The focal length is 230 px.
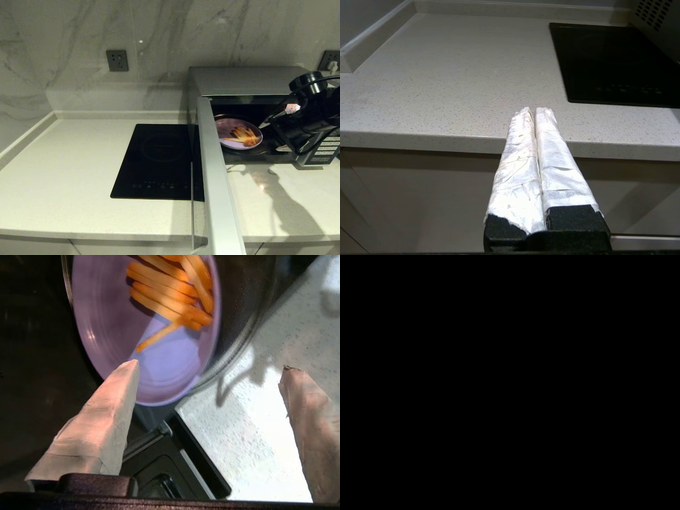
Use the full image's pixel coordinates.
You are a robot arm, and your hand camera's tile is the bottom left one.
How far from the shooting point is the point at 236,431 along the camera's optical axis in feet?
0.937

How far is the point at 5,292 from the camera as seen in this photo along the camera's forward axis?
0.363 m

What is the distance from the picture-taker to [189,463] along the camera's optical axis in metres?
0.344

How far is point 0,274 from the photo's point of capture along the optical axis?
1.202ft

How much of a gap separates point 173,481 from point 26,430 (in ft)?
0.654

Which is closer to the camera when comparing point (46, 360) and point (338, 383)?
point (338, 383)

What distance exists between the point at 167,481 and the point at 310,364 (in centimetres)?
24.1

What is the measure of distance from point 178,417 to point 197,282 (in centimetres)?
20.8

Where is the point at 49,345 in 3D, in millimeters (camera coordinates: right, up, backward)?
(-175, 54, -349)

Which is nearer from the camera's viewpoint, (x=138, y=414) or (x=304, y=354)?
(x=304, y=354)

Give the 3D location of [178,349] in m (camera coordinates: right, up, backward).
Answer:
(0.009, 0.034, -0.231)

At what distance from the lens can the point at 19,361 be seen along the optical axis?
0.324 metres

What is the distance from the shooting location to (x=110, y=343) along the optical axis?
28.4cm

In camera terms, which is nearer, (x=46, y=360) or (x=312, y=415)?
(x=312, y=415)

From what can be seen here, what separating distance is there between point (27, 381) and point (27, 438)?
0.078m

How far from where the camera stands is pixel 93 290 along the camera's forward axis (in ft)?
0.872

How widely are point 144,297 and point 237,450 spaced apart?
0.713ft

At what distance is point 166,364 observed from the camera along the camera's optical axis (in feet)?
0.809

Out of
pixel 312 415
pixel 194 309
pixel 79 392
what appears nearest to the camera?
pixel 312 415

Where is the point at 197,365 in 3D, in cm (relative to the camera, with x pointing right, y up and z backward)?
(2.7, 1.6, -21.2)

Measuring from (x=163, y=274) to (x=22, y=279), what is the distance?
28.9 centimetres

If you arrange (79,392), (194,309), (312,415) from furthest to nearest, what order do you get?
(79,392) > (194,309) > (312,415)

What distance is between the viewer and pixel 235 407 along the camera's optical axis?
0.276 metres
